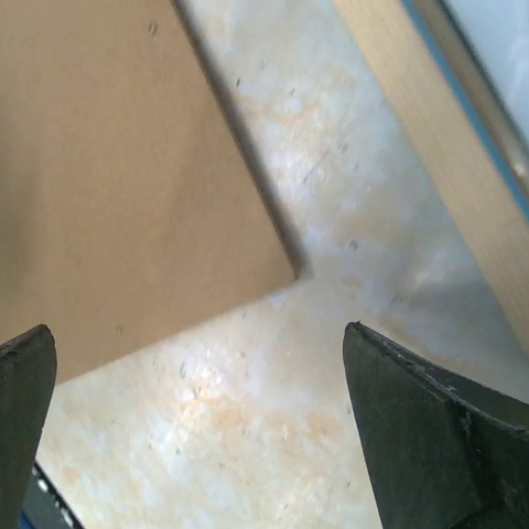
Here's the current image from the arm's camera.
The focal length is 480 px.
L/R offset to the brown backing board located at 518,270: right: 3 inches
